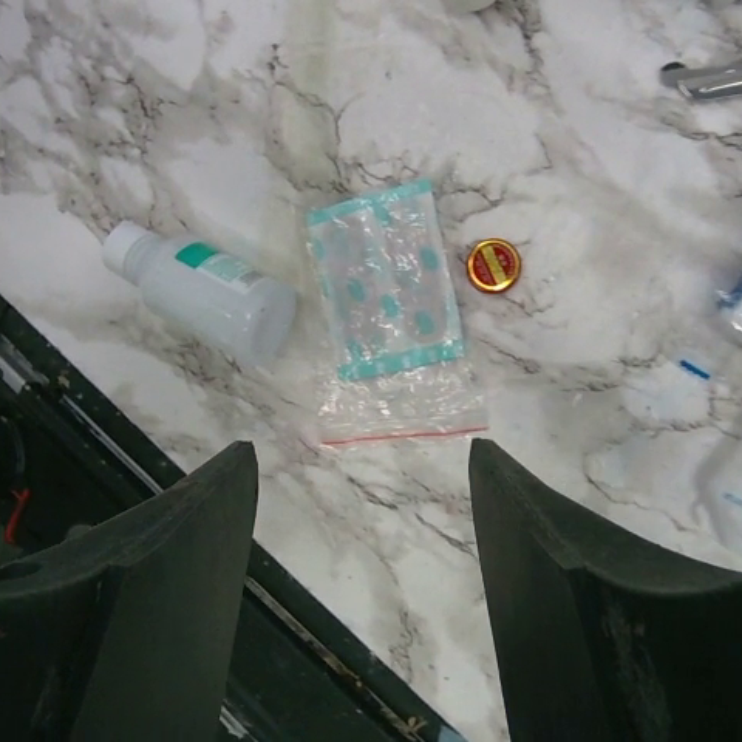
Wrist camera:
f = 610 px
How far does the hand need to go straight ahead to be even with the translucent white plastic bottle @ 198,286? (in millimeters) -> 139 mm along the approach axis.
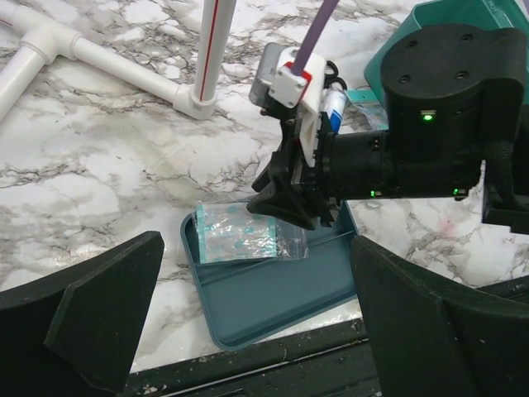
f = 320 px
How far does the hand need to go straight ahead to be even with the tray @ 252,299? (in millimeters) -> 77 mm along the approach axis.
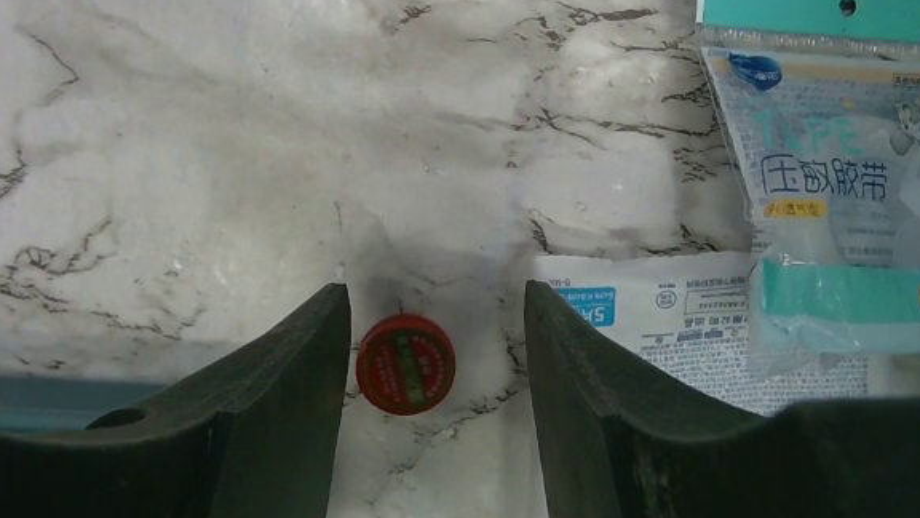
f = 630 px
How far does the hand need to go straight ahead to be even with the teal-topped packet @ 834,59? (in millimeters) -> 48 mm along the approach axis.
